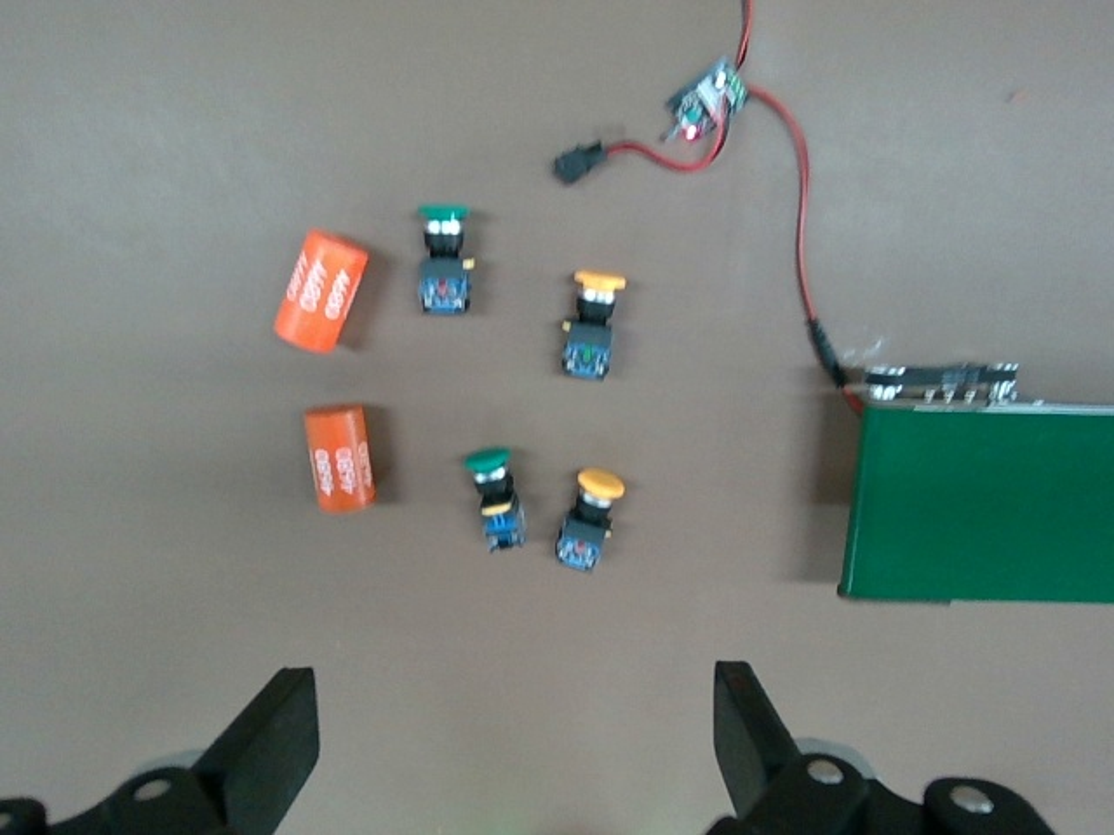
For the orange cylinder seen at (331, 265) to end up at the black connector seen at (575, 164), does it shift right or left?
Right
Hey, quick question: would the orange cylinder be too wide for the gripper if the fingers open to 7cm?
No
